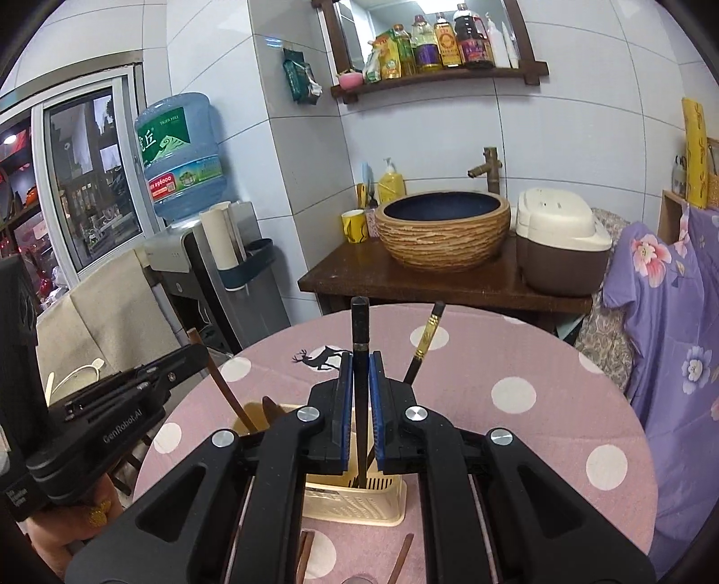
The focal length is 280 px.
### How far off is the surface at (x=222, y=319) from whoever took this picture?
It's about 751 mm away.

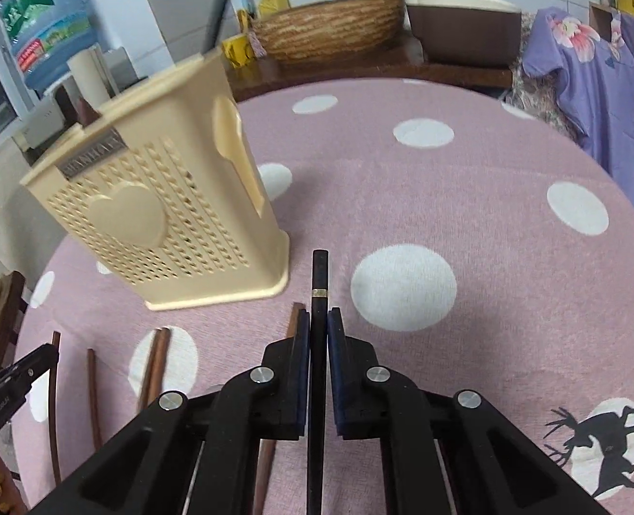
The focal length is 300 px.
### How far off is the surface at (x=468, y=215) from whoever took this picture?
It's about 209 mm away.

